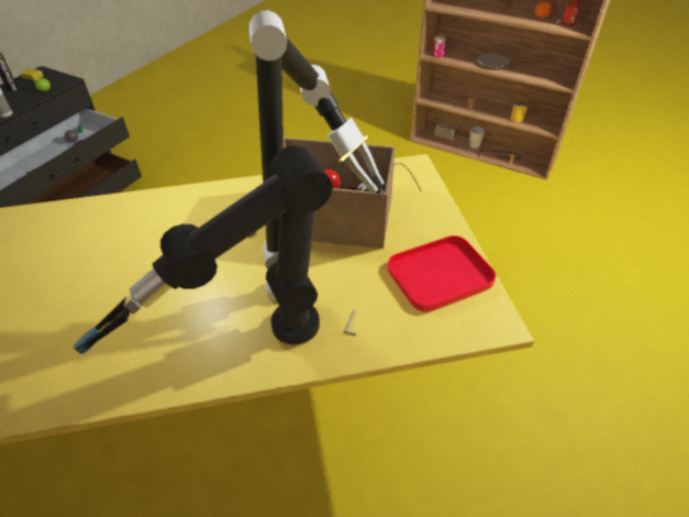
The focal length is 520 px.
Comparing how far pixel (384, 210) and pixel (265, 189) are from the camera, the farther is pixel (384, 210).
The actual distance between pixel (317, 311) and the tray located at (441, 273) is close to 1.4 feet.
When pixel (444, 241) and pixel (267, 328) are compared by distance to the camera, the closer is pixel (267, 328).
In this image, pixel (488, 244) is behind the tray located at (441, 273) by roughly 3.6 feet.
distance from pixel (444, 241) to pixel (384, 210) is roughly 0.8 feet
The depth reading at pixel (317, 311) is 4.8 feet.
